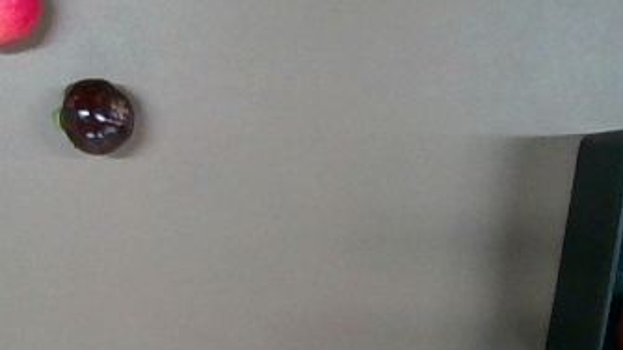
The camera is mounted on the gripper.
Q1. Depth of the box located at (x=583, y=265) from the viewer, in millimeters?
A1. 566 mm.

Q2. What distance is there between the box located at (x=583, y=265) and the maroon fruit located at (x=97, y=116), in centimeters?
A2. 40.0 cm.

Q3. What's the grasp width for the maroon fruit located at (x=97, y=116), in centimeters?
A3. 6.2 cm.

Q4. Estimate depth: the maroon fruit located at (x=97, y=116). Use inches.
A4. 22.3 in.

